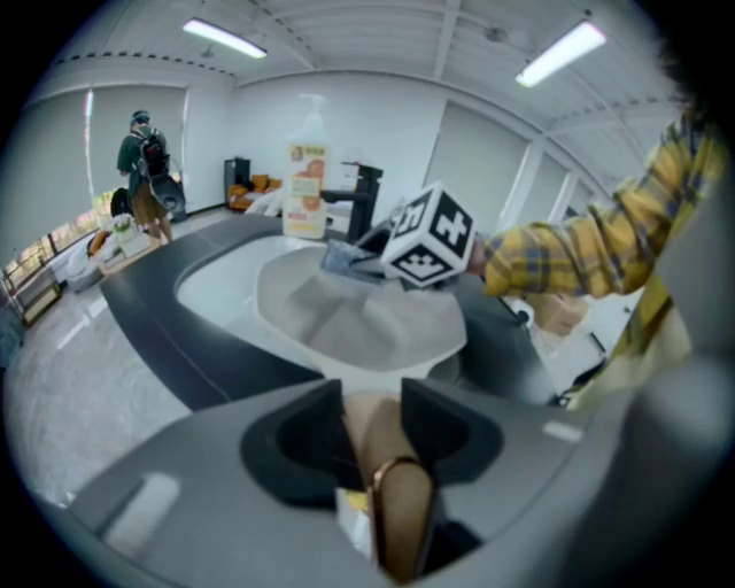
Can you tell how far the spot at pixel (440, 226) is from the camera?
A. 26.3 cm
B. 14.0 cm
B
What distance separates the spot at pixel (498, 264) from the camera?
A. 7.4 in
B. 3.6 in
A
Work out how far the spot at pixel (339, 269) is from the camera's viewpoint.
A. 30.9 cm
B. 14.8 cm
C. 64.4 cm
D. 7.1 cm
A
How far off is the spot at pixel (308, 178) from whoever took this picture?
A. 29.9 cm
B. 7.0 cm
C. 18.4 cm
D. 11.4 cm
A
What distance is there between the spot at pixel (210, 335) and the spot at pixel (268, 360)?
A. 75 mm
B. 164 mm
A
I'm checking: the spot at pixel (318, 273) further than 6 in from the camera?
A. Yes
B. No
A
